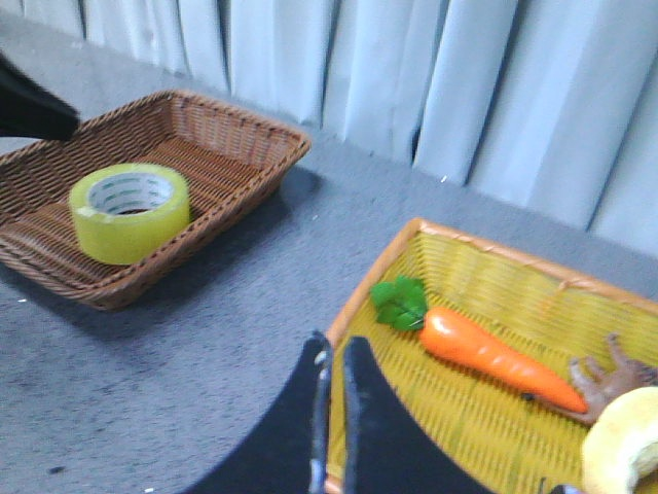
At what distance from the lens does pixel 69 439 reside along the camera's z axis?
36.3 centimetres

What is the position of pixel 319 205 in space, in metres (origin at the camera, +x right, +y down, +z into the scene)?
(-0.017, -0.038, 0.621)

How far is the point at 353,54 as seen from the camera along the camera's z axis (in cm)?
65.5

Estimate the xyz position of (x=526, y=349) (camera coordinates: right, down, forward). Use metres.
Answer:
(0.176, 0.103, 0.461)

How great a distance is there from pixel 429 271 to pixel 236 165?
0.293 metres

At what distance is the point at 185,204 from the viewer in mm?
500

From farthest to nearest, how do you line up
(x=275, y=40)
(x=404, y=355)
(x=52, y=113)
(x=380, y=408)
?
(x=275, y=40)
(x=404, y=355)
(x=52, y=113)
(x=380, y=408)

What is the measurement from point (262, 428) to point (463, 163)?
63.7cm

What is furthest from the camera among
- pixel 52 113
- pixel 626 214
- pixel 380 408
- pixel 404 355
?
pixel 626 214

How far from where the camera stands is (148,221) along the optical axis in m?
0.467

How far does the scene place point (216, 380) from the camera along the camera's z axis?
41.3 cm

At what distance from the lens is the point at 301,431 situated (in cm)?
7.6

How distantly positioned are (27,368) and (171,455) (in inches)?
5.70

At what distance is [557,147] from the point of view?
0.596m

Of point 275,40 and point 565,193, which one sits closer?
point 565,193

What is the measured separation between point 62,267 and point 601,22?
0.579m

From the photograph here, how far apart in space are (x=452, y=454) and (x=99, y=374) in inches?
11.14

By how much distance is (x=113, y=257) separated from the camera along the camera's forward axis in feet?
1.569

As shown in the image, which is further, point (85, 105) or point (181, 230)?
point (85, 105)

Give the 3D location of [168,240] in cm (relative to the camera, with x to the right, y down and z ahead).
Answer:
(-14.5, 0.4, 44.4)

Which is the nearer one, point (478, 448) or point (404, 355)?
point (478, 448)

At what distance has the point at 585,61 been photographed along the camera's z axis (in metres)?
0.534

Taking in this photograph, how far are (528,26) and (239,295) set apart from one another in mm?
431
